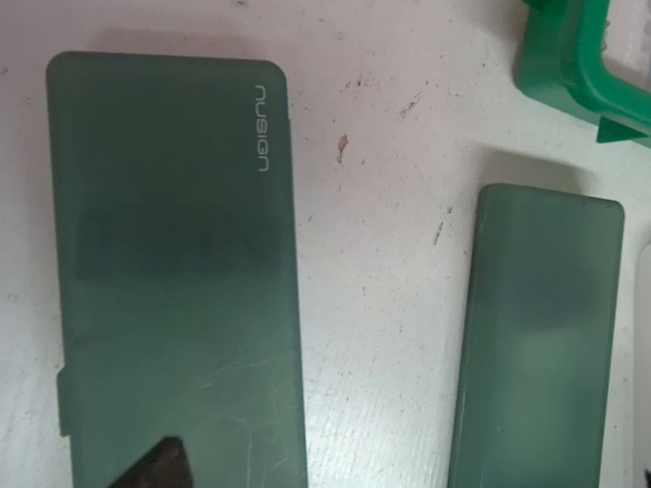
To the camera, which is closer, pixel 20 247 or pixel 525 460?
pixel 20 247

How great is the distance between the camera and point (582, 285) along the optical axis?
209 millimetres

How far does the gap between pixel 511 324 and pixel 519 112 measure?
0.307 feet

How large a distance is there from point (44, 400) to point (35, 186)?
0.216 ft

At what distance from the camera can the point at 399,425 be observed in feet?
0.72

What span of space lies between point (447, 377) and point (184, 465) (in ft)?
0.47

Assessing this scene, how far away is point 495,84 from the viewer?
212mm

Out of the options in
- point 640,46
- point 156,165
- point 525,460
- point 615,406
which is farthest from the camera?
point 615,406

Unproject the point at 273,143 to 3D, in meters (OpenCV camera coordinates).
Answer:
(-0.016, -0.032, 0.169)

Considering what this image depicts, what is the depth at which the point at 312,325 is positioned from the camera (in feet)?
0.67

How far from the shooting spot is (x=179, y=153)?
0.16m

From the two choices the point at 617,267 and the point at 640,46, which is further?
the point at 617,267

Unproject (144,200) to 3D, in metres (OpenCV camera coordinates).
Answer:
(-0.053, -0.014, 0.163)

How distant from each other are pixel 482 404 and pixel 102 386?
14.0cm

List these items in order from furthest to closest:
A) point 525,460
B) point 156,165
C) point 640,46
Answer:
point 525,460 > point 640,46 > point 156,165

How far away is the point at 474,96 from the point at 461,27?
0.03m

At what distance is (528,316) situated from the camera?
8.03 inches

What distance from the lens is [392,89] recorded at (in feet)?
0.66

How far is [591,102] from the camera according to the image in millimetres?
162

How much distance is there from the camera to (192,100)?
162 millimetres

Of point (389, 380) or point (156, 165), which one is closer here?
point (156, 165)

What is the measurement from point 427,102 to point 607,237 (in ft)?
0.34

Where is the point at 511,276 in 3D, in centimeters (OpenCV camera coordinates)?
(8.0, 1.3, 20.0)
